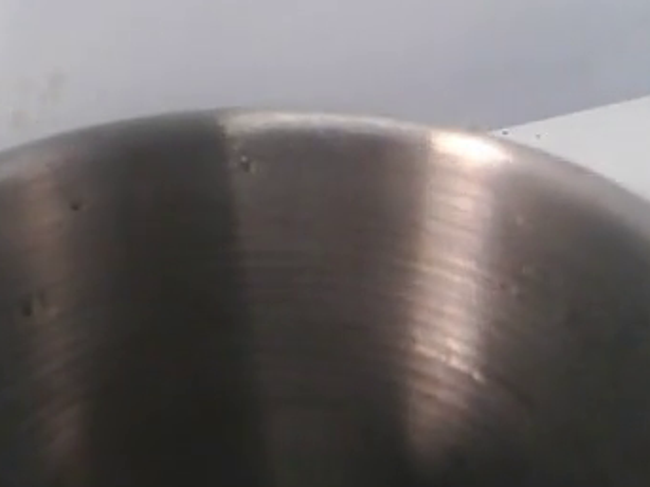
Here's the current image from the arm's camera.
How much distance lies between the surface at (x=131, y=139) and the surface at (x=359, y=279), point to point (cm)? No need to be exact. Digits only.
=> 3
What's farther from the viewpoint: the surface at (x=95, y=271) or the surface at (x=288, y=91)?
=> surface at (x=288, y=91)
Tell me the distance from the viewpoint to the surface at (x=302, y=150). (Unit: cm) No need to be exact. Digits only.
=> 12
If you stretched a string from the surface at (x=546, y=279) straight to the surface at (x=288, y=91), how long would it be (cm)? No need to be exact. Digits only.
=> 29
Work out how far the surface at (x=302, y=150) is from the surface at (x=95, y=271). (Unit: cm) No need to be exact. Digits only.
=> 3
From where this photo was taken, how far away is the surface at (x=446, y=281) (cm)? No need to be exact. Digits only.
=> 12
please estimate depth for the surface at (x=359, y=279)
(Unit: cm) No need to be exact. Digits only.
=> 12
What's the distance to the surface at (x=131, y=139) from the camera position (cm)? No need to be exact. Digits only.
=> 11
